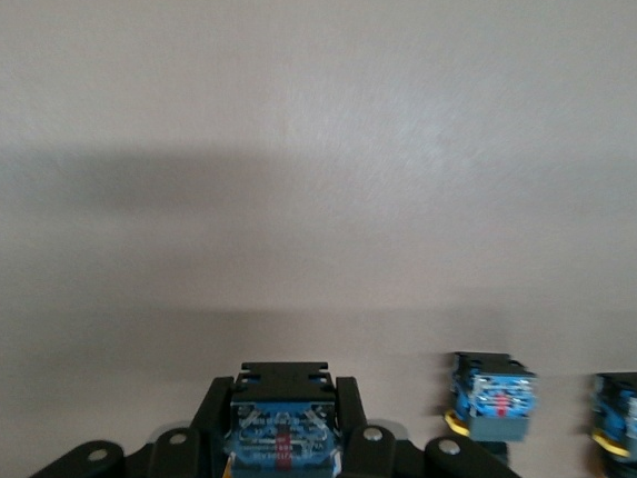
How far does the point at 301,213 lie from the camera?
22.3cm

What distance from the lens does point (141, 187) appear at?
0.21 m

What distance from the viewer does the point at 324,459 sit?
0.13 m

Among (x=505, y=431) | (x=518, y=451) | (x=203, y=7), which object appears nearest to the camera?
(x=203, y=7)

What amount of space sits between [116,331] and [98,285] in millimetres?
27

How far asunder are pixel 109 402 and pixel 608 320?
287 millimetres

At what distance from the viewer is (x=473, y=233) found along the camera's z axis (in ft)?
0.76

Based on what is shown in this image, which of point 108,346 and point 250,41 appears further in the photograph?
point 108,346

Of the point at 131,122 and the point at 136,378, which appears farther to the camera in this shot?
the point at 136,378

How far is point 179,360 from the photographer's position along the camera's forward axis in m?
0.23

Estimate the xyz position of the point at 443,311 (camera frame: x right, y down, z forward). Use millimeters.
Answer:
(69, 40, 239)

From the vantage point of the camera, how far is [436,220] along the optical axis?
0.23 metres

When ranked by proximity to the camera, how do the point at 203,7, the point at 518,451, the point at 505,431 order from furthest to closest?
the point at 518,451 > the point at 505,431 > the point at 203,7

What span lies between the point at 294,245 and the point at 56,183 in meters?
0.12

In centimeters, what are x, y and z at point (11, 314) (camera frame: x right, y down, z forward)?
(-16.0, 3.9, 22.0)

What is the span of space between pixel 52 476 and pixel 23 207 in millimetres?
159

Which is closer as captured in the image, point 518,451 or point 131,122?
point 131,122

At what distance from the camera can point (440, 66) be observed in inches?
8.46

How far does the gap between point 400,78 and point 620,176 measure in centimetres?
13.2

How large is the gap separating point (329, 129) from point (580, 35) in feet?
0.44

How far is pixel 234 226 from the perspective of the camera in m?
0.22

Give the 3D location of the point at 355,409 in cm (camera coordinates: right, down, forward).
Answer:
(1.1, 5.3, 13.3)

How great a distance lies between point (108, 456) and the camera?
10.6 centimetres
